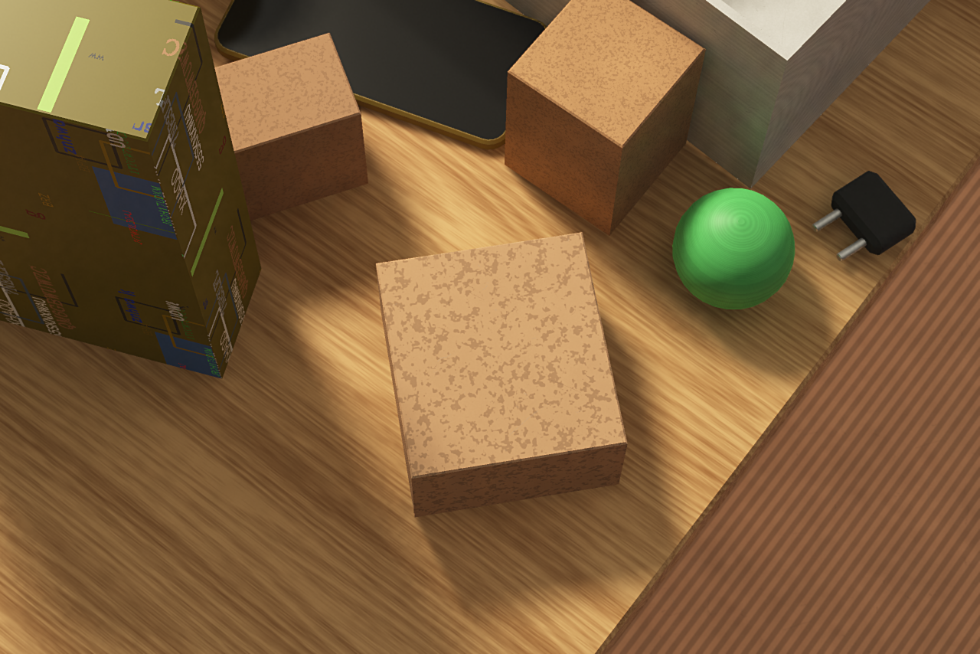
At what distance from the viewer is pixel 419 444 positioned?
2.736 ft

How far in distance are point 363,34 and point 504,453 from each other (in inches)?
10.00

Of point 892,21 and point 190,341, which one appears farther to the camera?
point 892,21

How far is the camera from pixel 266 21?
0.97 metres

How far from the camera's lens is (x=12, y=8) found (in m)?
0.71

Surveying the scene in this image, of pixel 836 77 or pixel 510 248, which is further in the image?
pixel 836 77

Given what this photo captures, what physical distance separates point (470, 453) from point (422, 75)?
22.2 centimetres

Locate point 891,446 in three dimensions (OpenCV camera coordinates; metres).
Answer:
(0.381, 0.114, 1.836)

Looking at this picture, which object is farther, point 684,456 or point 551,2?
point 551,2

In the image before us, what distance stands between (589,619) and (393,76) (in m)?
0.29

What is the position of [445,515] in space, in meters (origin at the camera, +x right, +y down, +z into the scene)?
(-0.020, 0.085, 0.879)

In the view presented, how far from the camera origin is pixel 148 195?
0.74 metres

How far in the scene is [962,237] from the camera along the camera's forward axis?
1924 mm

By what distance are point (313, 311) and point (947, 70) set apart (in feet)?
1.12

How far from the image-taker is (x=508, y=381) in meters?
0.85

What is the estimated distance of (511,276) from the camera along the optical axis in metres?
0.87

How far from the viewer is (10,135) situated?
722 mm
